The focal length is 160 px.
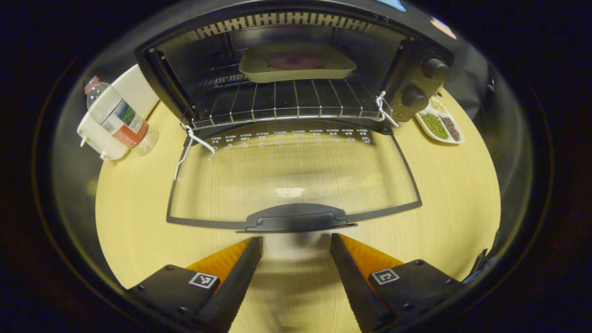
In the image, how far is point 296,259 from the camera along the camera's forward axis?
150mm

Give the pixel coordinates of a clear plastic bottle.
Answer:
(115, 117)

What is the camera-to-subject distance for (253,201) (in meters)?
0.177

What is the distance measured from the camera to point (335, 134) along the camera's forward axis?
0.219 meters

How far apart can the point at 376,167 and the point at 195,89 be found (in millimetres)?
279

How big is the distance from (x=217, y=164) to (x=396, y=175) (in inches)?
9.86

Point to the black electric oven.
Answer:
[414,81]

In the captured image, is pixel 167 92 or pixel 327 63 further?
pixel 327 63

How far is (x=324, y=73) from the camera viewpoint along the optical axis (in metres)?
0.179

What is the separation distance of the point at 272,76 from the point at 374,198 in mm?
221

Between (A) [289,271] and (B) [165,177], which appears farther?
(B) [165,177]

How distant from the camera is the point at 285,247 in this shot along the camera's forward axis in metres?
0.156

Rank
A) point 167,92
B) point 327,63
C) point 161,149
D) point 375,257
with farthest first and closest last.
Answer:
1. point 161,149
2. point 327,63
3. point 167,92
4. point 375,257

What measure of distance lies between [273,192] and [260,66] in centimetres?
19.7

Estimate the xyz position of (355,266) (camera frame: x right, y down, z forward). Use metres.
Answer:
(0.041, 0.077, 0.082)

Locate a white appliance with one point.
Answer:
[93,135]

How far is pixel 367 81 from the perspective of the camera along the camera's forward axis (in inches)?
7.28

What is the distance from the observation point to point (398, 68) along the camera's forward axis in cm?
11.9

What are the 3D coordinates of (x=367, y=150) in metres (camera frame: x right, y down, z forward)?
(0.102, -0.026, 0.210)

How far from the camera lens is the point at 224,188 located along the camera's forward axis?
0.603 ft

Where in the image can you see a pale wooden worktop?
(450, 195)
